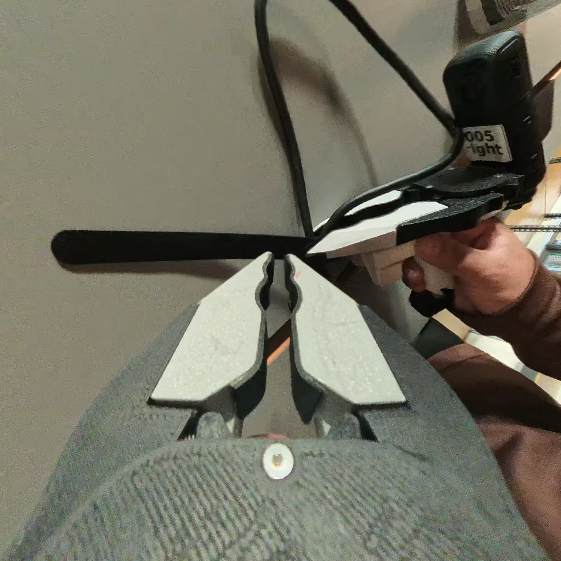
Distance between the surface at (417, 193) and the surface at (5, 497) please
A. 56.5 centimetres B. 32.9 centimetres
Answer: B
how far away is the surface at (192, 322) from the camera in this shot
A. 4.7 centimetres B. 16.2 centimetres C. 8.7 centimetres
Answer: C
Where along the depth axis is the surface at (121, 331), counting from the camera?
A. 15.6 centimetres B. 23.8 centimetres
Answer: A
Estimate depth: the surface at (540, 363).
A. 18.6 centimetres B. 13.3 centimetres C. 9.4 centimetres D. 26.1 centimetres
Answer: D
